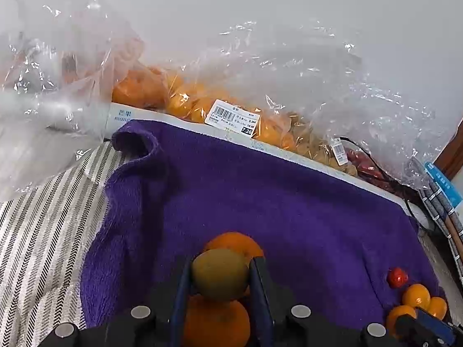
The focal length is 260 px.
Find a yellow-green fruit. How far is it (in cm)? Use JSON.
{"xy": [219, 273], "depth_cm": 11.1}
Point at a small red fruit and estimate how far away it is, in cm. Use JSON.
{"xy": [397, 276], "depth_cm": 20.9}
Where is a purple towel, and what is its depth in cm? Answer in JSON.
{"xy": [332, 239], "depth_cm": 23.3}
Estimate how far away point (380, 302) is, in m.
0.195
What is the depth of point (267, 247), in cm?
19.7
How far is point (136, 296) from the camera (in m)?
0.121
